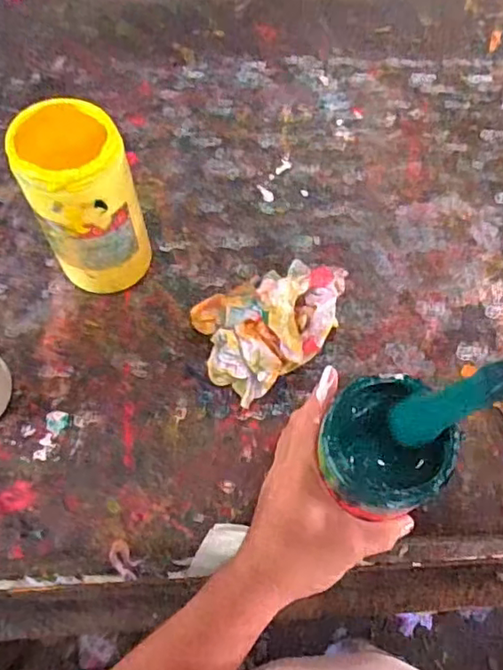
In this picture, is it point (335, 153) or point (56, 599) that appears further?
point (335, 153)

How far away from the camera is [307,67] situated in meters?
0.792

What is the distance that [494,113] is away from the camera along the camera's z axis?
75.5 centimetres

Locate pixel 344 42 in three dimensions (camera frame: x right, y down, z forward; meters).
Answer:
(0.126, -0.389, 0.810)

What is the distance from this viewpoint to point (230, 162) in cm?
71.5

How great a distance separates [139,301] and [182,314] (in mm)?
47

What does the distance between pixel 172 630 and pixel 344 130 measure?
23.72 inches

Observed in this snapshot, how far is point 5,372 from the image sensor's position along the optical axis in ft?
1.827

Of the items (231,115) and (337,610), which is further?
(231,115)

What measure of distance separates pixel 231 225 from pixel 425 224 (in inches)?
8.77

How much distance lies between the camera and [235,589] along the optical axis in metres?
0.398

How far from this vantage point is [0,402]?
21.91 inches

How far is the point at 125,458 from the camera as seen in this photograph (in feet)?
1.783

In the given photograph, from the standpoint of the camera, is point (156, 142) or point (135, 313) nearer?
point (135, 313)

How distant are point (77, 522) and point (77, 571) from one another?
1.88 inches

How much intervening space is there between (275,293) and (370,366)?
0.126 m

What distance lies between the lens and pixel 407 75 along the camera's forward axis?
781 mm

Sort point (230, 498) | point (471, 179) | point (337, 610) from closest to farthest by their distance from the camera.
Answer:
point (337, 610) < point (230, 498) < point (471, 179)

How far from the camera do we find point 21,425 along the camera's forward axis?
0.560 meters

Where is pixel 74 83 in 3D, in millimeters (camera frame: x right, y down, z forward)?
(-222, -313, 783)

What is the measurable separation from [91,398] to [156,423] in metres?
0.069

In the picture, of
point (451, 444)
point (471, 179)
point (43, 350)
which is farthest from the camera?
point (471, 179)

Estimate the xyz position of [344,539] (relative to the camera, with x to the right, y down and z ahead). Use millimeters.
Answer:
(69, 152, 410)
